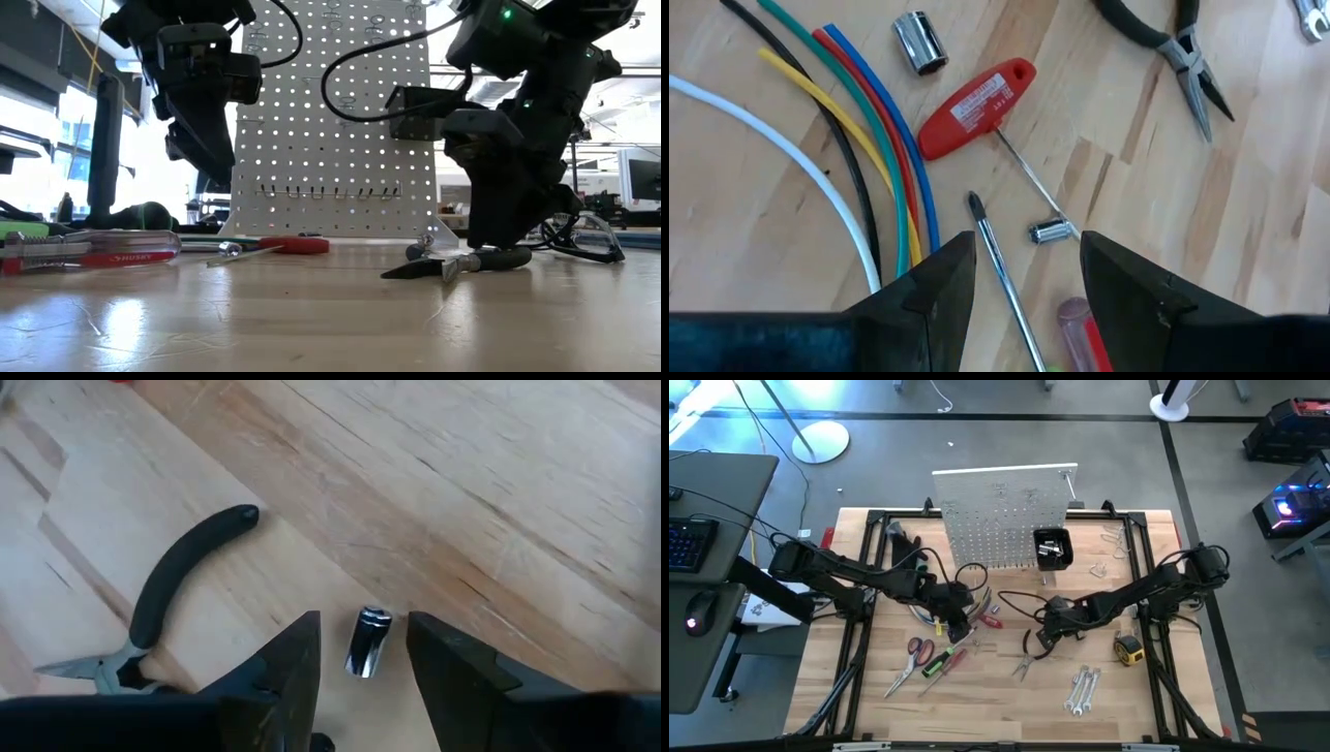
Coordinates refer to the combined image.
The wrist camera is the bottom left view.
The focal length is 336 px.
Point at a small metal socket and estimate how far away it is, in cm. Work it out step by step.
Pixel: (367, 641)
Edges: (356, 675), (378, 609)
Size in the image = √((378 − 356)² + (675 − 609)²) = 70 px
True size ≈ 2.4 cm
Distance = focal length × true size / size in the image = 336 × 2.4 / 70 = 11.5 cm
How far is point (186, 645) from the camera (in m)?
0.141
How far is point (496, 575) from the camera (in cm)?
10.2
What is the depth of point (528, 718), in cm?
5.0
